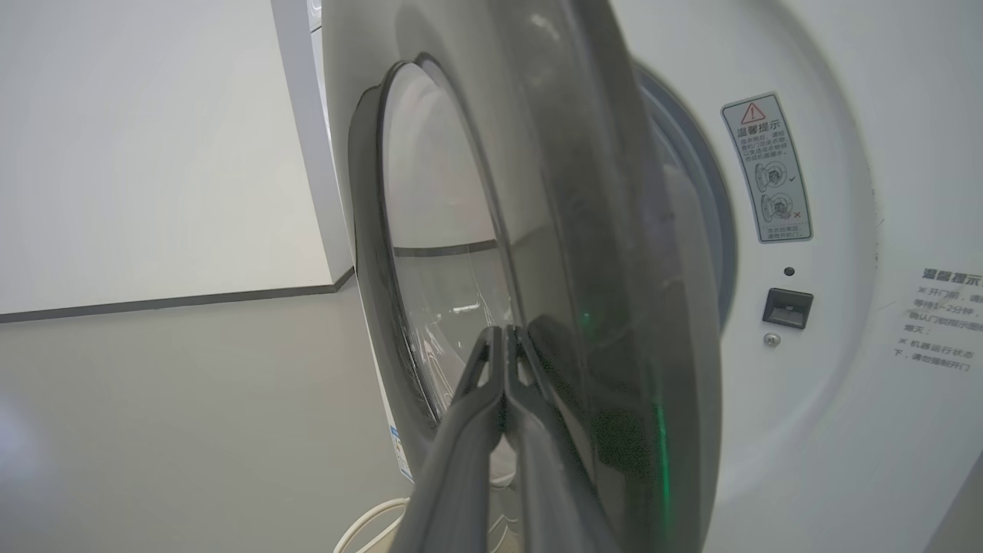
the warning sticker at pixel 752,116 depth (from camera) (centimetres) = 17
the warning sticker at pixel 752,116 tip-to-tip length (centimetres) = 7
